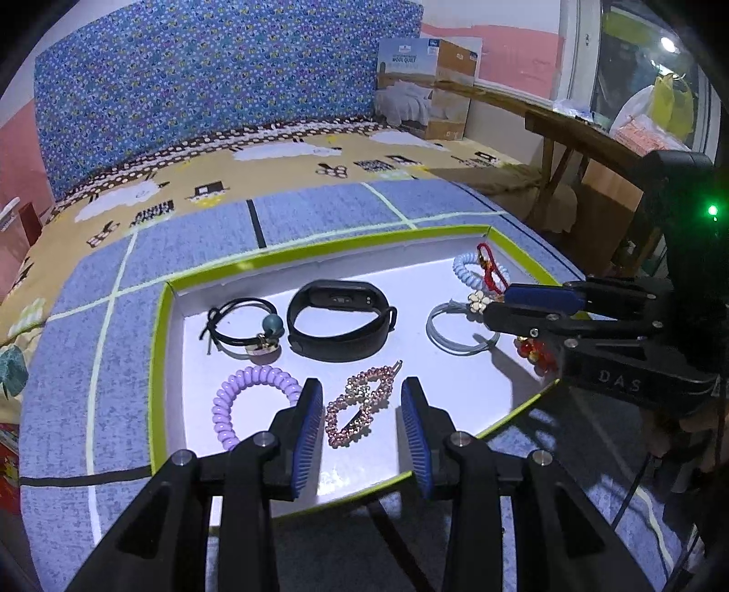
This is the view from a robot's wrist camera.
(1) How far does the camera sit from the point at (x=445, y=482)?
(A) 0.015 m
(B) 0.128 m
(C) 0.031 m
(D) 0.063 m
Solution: (D)
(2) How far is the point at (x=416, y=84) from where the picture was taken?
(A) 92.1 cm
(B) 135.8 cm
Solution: (A)
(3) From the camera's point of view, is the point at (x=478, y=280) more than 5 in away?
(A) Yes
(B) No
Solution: (A)
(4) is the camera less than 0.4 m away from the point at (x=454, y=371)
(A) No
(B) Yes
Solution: (B)
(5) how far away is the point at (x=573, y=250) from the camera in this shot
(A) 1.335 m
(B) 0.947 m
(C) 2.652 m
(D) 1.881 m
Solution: (B)
